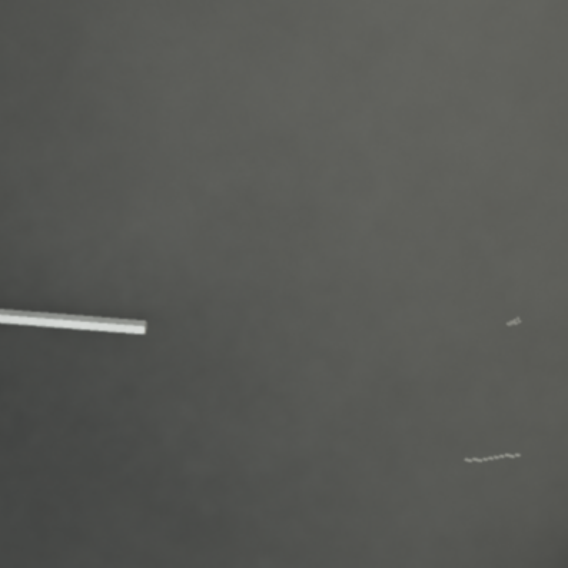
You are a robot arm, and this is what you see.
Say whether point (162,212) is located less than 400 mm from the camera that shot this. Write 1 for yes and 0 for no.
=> 1
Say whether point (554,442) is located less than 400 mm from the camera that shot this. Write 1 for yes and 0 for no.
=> 1
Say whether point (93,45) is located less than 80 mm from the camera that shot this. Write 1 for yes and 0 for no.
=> 0
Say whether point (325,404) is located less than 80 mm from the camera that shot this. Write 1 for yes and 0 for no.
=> 0
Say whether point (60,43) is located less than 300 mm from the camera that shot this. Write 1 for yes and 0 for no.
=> 1
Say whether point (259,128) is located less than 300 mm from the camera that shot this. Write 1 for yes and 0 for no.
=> 1
